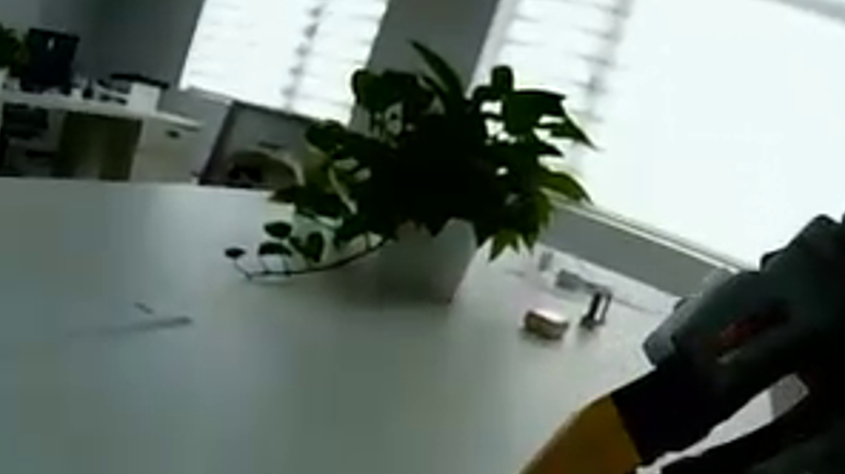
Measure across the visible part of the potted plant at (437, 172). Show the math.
Actual span ≈ 39.0 cm
Opposite edges: (313, 156), (585, 192)
Span in the image = sqrt((585 - 313)^2 + (192 - 156)^2) = 274 px
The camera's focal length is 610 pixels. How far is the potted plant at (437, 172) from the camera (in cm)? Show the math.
Depth = focal length * actual span / span in the image = 610 * 39.0 / 274 = 86.8 cm
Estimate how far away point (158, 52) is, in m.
4.05
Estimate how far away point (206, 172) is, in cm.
196.0
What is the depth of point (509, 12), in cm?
264.3
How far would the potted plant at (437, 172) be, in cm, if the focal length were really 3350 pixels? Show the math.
Depth = focal length * actual span / span in the image = 3350 * 39.0 / 274 = 476.8 cm
